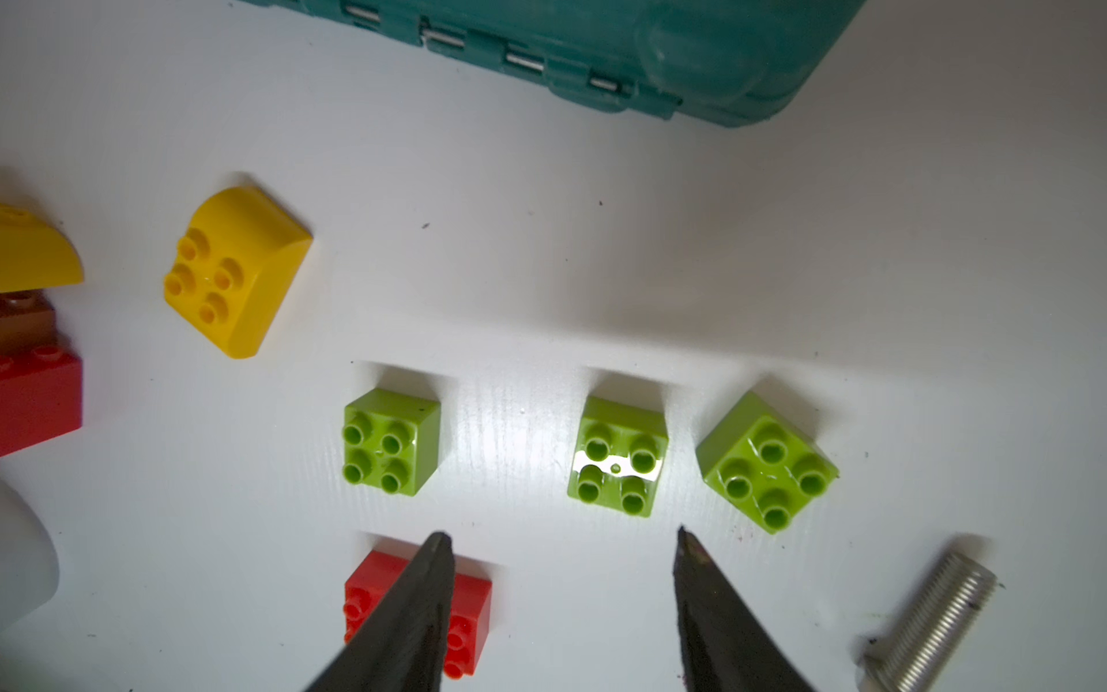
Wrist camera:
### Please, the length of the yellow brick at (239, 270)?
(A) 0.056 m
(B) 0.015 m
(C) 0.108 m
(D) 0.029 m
(A) 0.056 m

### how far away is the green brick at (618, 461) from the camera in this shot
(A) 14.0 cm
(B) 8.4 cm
(A) 14.0 cm

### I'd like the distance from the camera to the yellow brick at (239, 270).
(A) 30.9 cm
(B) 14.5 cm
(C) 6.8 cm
(B) 14.5 cm

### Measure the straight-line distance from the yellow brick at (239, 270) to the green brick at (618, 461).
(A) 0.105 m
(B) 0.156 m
(B) 0.156 m

